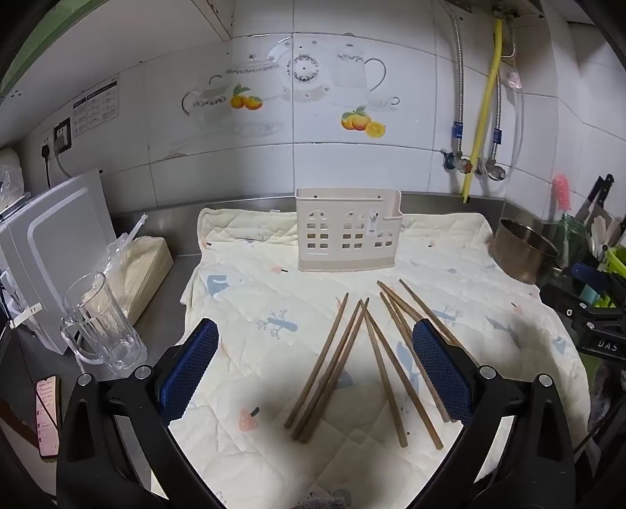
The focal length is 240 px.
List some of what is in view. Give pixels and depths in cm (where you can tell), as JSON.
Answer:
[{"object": "quilted mat", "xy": [250, 297], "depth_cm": 38.1}, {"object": "glass mug", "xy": [101, 325]}, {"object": "chopsticks", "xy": [338, 369], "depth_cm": 27.1}, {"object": "counter", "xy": [164, 289], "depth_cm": 40.5}, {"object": "holder", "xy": [348, 231], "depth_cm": 41.2}]

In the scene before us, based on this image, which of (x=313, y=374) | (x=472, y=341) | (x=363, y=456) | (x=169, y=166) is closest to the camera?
(x=363, y=456)

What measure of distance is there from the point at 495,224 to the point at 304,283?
0.629m

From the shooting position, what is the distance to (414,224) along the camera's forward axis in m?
0.544

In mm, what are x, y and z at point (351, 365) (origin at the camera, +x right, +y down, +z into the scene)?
(46, 140, 277)

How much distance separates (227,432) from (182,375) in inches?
7.66

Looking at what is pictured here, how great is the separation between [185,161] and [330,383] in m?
0.493

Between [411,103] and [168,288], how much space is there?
2.123 ft

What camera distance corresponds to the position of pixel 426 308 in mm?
353

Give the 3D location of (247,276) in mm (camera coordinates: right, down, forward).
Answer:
(-124, 43, 430)

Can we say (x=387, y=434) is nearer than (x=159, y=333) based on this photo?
Yes

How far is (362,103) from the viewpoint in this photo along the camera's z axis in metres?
0.428

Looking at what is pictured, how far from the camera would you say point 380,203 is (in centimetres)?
38.7

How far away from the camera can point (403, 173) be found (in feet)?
1.701

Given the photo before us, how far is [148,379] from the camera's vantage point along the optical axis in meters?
0.059

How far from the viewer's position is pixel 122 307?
288 millimetres

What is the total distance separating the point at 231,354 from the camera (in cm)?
28.3

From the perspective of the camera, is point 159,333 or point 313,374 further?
point 159,333
